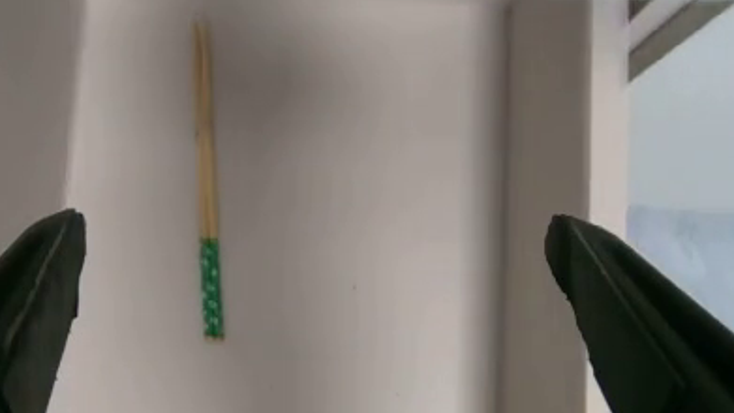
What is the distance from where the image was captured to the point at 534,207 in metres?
0.397

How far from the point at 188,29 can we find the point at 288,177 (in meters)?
0.128

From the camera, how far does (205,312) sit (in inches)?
16.60

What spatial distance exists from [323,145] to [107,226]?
6.53 inches

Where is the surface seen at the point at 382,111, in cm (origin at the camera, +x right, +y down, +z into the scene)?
(0.9, -6.6, 44.8)

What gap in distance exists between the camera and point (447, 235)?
454mm

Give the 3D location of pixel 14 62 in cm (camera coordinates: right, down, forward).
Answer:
(-20.7, -8.5, 34.0)

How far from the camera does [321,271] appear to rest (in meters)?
0.444

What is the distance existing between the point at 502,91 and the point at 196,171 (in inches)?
8.77

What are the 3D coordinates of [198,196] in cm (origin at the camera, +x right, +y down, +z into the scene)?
(-12.4, -0.7, 43.8)

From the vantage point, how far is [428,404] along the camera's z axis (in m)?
0.432

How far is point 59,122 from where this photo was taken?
39.9 cm

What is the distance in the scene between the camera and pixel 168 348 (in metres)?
0.419

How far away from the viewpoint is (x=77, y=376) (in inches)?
15.73

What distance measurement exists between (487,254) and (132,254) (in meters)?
0.254

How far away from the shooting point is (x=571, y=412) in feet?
1.078

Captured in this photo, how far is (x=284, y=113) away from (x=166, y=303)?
16.1 cm

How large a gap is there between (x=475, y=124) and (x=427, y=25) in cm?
7.7
